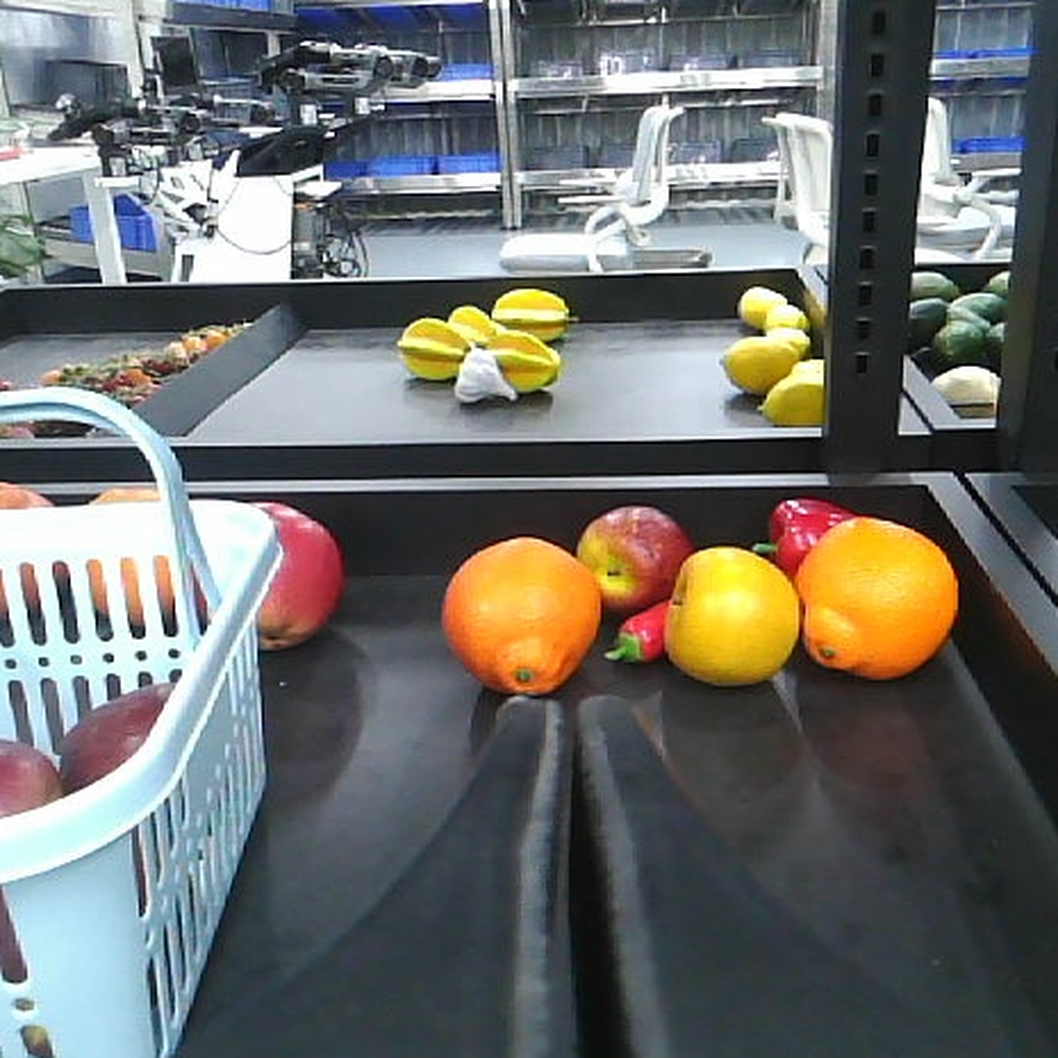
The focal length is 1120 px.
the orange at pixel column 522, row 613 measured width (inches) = 4
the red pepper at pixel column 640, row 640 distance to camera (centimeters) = 70
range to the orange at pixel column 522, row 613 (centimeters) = 65
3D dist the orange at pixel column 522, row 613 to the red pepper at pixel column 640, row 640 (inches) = 4
